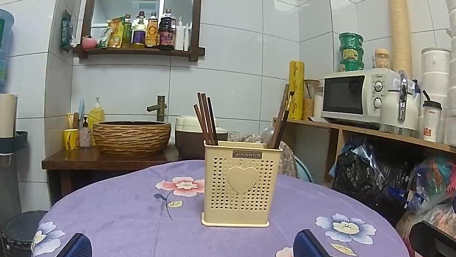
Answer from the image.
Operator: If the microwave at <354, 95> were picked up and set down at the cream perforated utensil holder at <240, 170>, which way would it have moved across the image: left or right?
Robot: left
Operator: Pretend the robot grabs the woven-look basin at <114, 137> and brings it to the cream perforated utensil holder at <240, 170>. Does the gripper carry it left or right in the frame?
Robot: right
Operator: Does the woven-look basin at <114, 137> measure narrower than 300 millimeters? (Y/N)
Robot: Y
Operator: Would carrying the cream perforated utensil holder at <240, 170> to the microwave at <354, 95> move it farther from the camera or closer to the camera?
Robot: farther
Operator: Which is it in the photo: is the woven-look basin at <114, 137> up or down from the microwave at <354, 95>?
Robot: down
